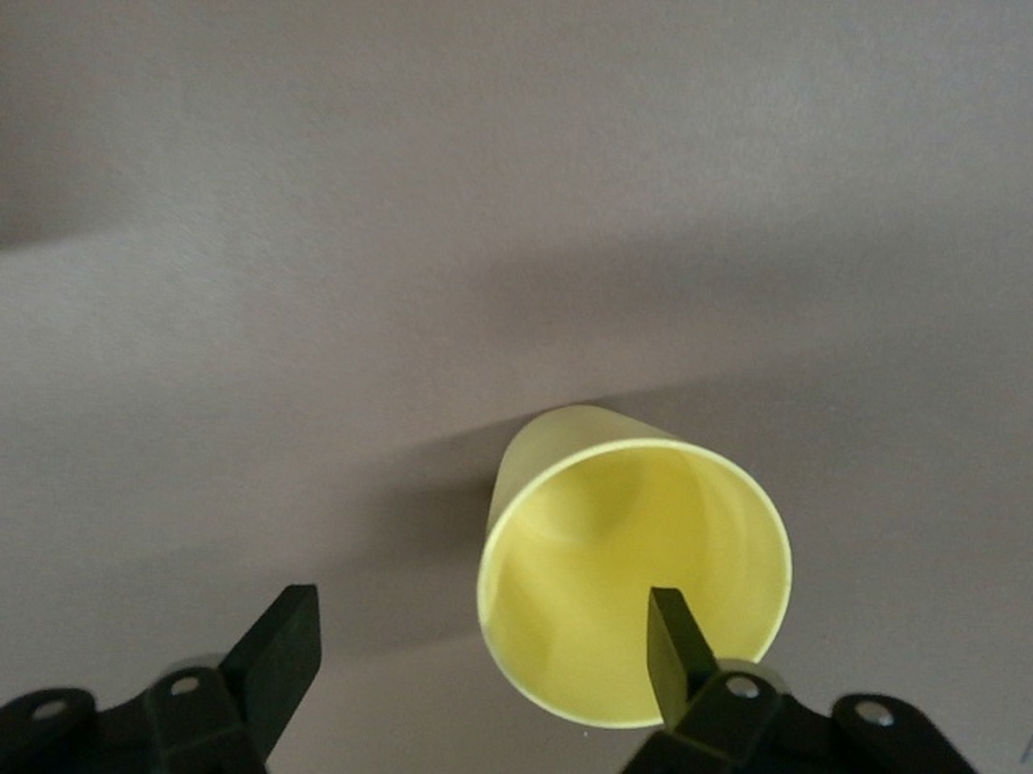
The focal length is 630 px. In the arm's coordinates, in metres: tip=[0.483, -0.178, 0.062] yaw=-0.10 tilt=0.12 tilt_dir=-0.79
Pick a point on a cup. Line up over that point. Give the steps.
Cup: at (610, 508)
Going straight down, the gripper lands at: (477, 533)
Error right in the picture: about 0.049 m
Error up in the picture: about 0.009 m
Picture right, in the arm's axes = (cos(yaw), sin(yaw)) = (cos(-0.10), sin(-0.10)) = (0.995, -0.100)
Picture up, in the arm's axes = (-sin(yaw), cos(yaw)) = (0.100, 0.995)
Move = error right * picture right + error up * picture up = 0.049 * (0.995, -0.100) + 0.009 * (0.100, 0.995) = (0.050, 0.004) m
New position = tip + move = (0.483, -0.178) + (0.050, 0.004) = (0.533, -0.174) m
Length of the move = sqrt(0.050^2 + 0.004^2) = 0.050 m
Lined up before the move (within 0.02 m)? 0.050 >= 0.02, so no
